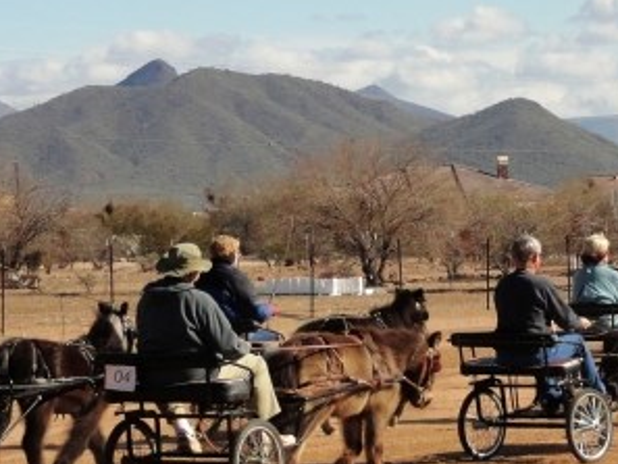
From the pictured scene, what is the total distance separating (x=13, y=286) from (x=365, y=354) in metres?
43.9

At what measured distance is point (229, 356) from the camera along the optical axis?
1362 centimetres

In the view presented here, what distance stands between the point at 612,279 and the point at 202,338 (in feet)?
16.4

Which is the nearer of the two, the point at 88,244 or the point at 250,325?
the point at 250,325

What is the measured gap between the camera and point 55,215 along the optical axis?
59790mm

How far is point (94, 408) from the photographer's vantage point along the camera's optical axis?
596 inches

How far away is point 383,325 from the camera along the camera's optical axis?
1740 cm

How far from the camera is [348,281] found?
2109 inches

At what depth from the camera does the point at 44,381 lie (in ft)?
47.9

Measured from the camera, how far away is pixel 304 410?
1455 centimetres

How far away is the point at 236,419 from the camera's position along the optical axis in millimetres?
14337

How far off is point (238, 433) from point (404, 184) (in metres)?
50.1

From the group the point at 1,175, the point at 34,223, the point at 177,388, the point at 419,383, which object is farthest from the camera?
the point at 1,175

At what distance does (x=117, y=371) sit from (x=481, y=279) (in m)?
45.9

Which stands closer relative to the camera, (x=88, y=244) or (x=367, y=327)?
(x=367, y=327)

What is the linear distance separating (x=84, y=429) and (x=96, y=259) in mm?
62061

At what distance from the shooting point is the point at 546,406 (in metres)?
15.9

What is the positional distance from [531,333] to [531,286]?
0.39 meters

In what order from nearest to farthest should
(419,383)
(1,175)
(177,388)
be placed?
(177,388) < (419,383) < (1,175)

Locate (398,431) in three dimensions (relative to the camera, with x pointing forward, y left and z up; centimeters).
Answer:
(1893, -85, -190)

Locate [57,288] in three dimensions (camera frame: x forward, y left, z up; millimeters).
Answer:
(58887, 7358, -1644)

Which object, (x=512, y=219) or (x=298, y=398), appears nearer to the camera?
(x=298, y=398)

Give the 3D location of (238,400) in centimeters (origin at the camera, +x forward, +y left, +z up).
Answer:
(1374, 48, -116)
